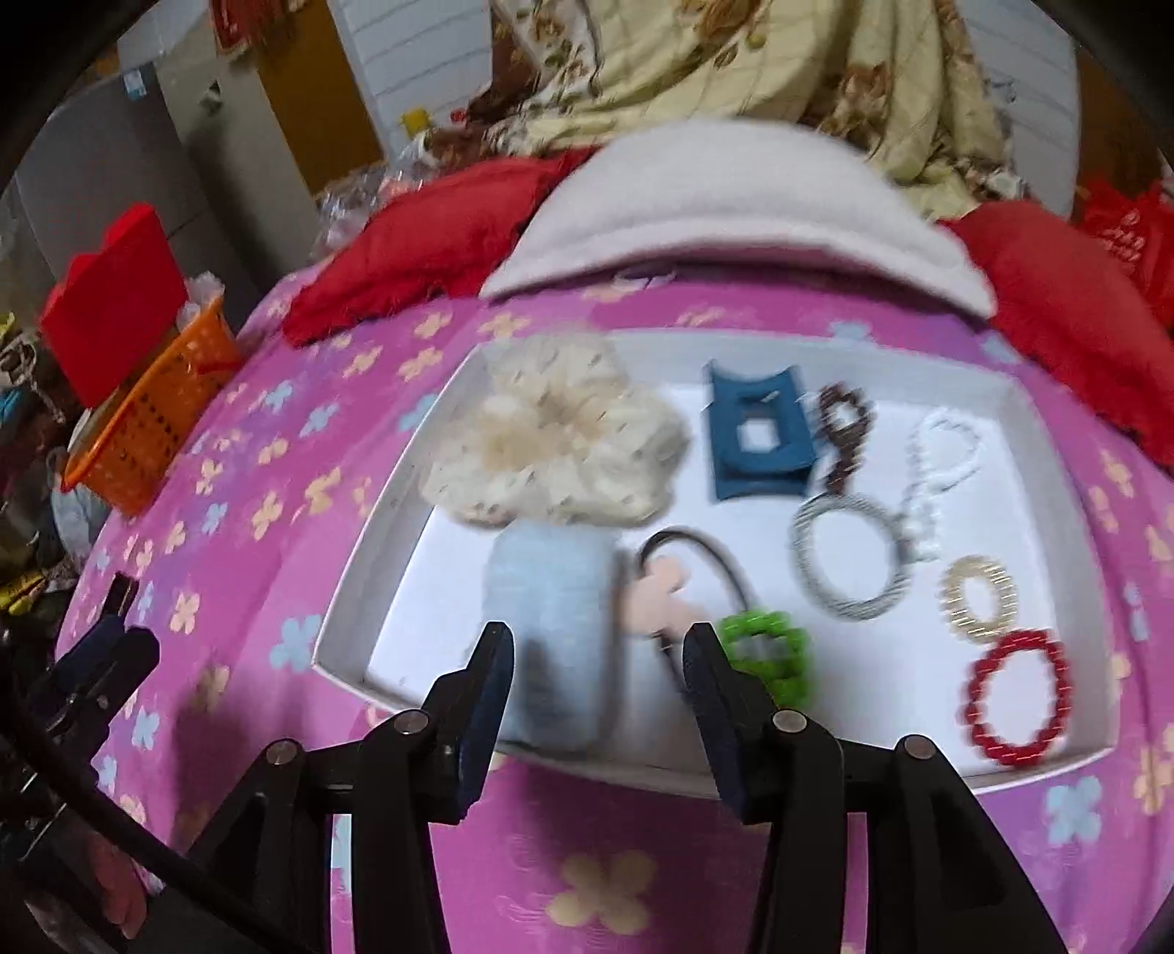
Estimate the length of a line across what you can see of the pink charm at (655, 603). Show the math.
Actual size ≈ 2.9 cm
Edges: (642, 575), (674, 641)
Apparent size = sqrt((674 - 642)^2 + (641 - 575)^2) = 73 px
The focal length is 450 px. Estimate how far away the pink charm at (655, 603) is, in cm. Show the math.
Distance = focal length * actual size / apparent size = 450 * 2.9 / 73 = 17.9 cm
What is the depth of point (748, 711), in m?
0.077
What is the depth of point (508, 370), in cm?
23.1
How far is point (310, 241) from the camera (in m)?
1.081
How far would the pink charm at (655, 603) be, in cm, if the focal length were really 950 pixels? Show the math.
Distance = focal length * actual size / apparent size = 950 * 2.9 / 73 = 37.7 cm
